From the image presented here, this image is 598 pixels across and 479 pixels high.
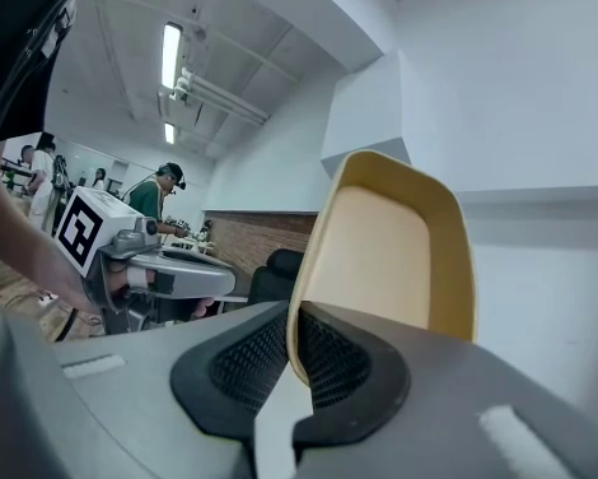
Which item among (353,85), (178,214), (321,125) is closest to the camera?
(353,85)

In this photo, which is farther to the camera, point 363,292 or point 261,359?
point 363,292

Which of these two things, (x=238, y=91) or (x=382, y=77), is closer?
(x=382, y=77)

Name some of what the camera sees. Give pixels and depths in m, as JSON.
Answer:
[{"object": "container", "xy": [396, 245], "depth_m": 0.158}]

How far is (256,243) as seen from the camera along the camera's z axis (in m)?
2.005

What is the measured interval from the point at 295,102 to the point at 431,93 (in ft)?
4.987

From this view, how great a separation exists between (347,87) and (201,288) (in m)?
1.047

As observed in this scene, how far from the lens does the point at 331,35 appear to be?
1.841 ft

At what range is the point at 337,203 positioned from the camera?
15.7 centimetres

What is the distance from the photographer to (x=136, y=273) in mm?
153

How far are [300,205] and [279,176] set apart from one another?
1.689 ft

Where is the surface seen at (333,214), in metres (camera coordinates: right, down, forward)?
(0.029, -0.020, 0.155)

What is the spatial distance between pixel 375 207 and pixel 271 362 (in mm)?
145

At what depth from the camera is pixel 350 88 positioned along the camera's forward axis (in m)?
0.743

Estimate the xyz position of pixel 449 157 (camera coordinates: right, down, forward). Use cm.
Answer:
(53.7, -27.2, 53.7)

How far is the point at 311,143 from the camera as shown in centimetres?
131.1

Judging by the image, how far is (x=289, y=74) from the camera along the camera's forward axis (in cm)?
175.0

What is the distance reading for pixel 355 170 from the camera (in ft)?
0.497
